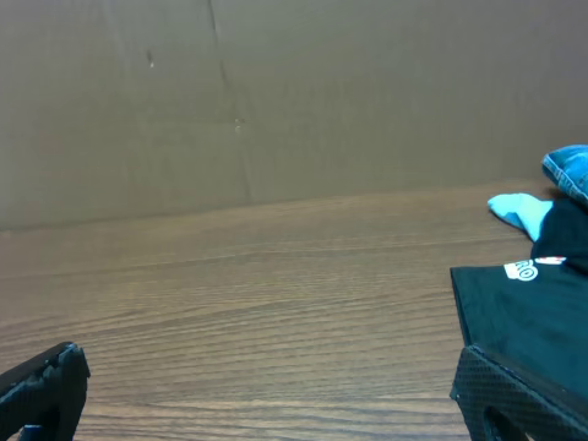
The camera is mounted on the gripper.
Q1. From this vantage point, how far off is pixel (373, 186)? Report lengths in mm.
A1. 623 mm

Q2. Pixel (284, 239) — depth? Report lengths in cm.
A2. 52.8 cm

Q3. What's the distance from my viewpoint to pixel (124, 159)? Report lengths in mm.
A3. 617 mm

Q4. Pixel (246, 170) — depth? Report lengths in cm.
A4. 61.8 cm

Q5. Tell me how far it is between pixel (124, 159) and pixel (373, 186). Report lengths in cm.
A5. 39.4 cm

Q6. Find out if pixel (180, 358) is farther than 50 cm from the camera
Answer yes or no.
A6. No

